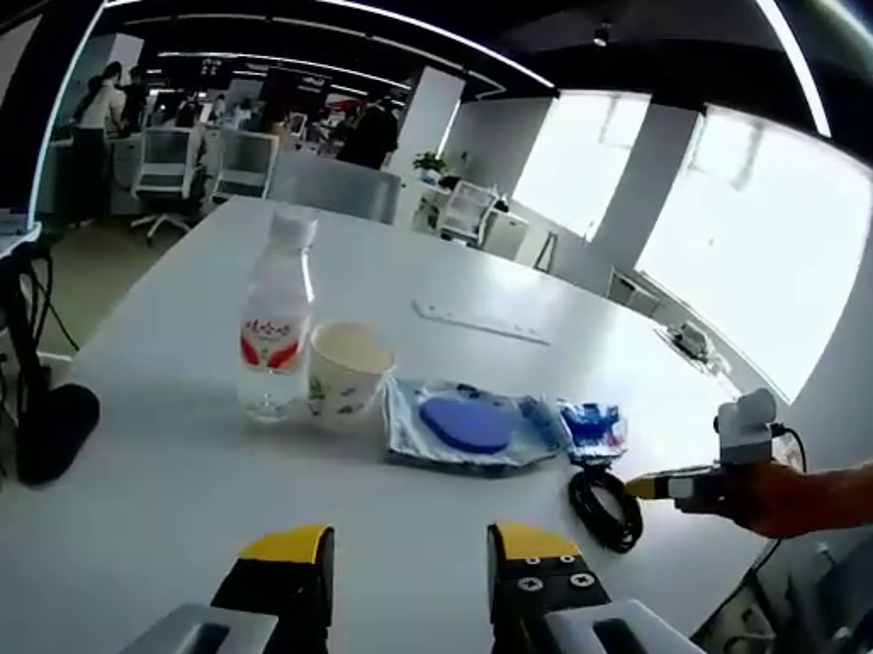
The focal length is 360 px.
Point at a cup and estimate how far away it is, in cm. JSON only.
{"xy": [338, 398], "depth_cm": 28.2}
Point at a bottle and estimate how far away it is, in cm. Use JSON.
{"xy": [274, 323], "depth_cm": 23.7}
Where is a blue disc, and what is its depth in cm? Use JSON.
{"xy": [471, 425], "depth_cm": 36.7}
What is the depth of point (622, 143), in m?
2.585
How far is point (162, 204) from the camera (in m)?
2.177
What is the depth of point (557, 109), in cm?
342.7
